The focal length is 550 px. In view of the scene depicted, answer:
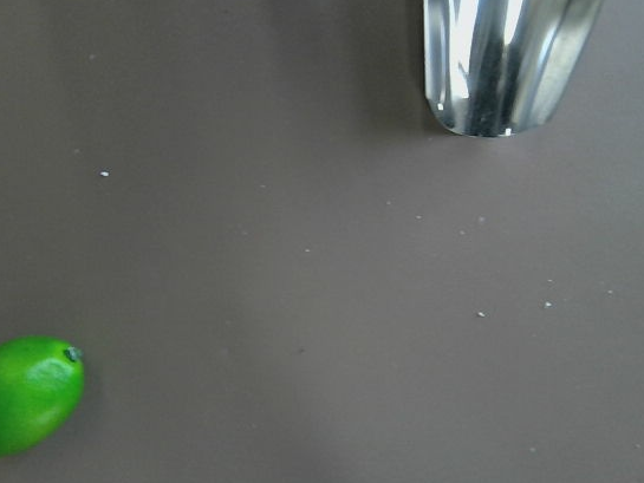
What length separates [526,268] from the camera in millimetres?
309

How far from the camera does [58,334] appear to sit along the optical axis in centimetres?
30.7

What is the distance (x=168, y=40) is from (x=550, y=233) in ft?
0.774

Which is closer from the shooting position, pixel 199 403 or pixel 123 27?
pixel 123 27

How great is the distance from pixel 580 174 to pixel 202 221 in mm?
213

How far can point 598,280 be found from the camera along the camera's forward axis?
1.019ft

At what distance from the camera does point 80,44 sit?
292 mm

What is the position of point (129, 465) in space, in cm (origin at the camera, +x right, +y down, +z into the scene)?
(-10.9, 12.8, 31.5)

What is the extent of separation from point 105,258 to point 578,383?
0.278 metres

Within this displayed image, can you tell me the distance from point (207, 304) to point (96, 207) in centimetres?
8.0

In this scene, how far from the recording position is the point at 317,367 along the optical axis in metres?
0.312

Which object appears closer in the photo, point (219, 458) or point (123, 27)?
point (123, 27)

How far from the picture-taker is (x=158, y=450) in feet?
1.031

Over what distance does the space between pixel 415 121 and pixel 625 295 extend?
0.158 m

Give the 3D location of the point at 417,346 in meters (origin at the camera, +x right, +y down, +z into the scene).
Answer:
(0.055, 0.060, 0.312)

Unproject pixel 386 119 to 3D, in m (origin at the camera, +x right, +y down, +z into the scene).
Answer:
(0.036, -0.067, 0.299)

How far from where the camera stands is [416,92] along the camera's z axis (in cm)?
29.8

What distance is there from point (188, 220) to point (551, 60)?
21.0 cm

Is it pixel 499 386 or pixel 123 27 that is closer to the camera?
pixel 123 27

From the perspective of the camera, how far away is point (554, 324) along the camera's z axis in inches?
12.29

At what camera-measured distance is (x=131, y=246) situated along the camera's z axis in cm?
30.3
